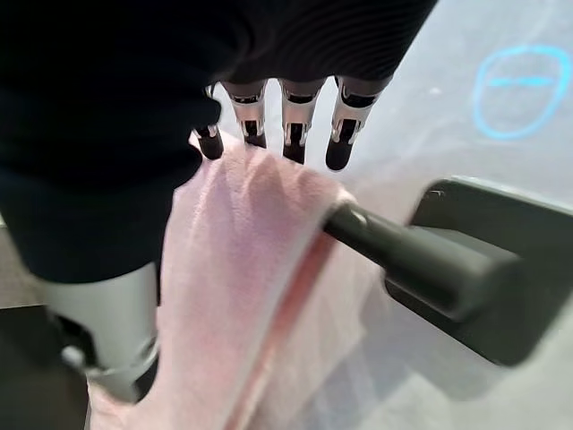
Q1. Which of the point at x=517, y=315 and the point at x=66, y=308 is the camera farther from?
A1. the point at x=517, y=315

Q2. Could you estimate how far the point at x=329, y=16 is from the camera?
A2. about 6.6 centimetres

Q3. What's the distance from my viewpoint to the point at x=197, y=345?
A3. about 18.2 centimetres

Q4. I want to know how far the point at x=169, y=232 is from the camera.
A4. about 19.9 centimetres

